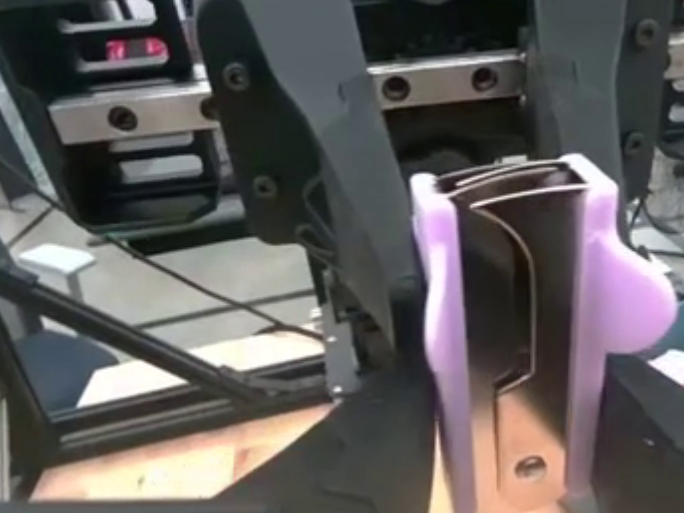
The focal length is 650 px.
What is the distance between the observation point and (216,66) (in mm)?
133

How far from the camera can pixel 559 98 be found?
0.11 meters

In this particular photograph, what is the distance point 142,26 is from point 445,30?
0.07 metres

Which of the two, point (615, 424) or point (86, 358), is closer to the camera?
point (615, 424)

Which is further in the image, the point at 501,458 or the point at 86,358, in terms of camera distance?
the point at 86,358

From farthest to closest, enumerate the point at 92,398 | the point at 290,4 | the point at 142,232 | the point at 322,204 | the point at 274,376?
the point at 92,398, the point at 274,376, the point at 142,232, the point at 322,204, the point at 290,4

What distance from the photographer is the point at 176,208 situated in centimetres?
17.2

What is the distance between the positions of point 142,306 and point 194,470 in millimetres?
2553

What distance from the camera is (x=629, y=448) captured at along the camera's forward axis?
7.8 centimetres

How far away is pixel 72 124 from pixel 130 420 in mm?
638

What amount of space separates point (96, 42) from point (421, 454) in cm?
12.3

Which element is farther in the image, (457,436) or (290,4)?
(290,4)

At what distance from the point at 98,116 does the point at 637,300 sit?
0.12m

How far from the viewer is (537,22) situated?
0.390 feet

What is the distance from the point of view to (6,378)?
0.68 meters

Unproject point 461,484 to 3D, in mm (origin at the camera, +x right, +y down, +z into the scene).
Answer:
(18, 34, 94)

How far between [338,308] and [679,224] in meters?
2.46

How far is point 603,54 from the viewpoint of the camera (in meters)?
0.11

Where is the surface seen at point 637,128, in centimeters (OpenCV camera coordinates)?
(6.6, -2.9, 13.7)

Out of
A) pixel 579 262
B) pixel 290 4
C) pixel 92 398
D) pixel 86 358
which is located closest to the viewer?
pixel 579 262

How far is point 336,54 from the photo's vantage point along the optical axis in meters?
0.12

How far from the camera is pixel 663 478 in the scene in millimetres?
68

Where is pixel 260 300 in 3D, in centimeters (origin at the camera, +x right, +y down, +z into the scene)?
(-33.7, 18.9, 288.3)
